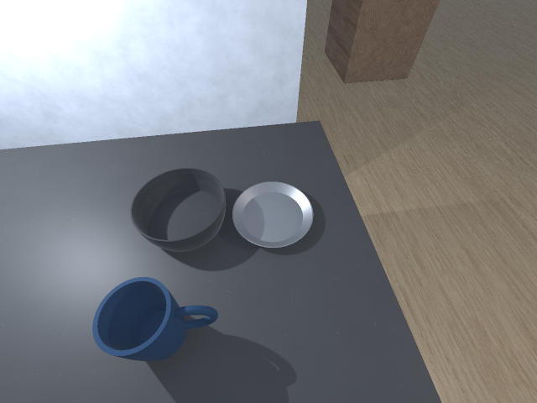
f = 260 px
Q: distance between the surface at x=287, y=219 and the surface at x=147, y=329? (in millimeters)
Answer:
Roughly 254 mm.
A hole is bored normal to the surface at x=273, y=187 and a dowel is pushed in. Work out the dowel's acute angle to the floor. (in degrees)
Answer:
Roughly 53°.
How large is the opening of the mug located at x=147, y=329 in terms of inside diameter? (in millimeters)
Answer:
Roughly 67 mm.
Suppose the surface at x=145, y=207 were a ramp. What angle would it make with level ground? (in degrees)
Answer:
Roughly 77°.
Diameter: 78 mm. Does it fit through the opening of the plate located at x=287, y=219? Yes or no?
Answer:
Yes.
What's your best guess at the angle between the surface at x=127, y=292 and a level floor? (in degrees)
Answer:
Roughly 89°.
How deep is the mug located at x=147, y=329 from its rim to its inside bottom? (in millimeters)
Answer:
Roughly 90 mm.
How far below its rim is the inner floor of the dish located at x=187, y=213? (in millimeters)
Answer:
Roughly 47 mm.
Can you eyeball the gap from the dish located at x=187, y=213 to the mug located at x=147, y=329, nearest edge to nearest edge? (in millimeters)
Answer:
Roughly 68 mm.
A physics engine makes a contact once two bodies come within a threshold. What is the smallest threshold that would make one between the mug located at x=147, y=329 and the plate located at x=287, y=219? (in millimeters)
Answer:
Roughly 118 mm.
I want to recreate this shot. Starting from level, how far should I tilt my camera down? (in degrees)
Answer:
Roughly 52°.
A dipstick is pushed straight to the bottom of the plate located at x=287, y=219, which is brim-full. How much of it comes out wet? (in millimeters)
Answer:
Roughly 11 mm.
